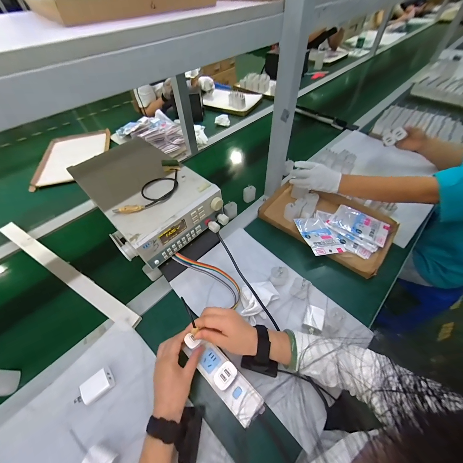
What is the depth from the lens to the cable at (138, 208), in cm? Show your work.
Edges: (176, 159), (121, 214)
Real size across the view ≈ 17.2 cm
Size in pixels = √((176 − 121)² + (214 − 159)²) = 78 px
Focal length ≈ 200 px
Distance from the camera = focal length × real size ÷ size in pixels = 200 × 17.2 ÷ 78 = 44.1 cm
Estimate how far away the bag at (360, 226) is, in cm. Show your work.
Edges: (333, 214), (386, 238)
Real size across the view ≈ 17.7 cm
Size in pixels = √((386 − 333)² + (238 − 214)²) = 58 px
Distance from the camera = focal length × real size ÷ size in pixels = 200 × 17.7 ÷ 58 = 61.0 cm
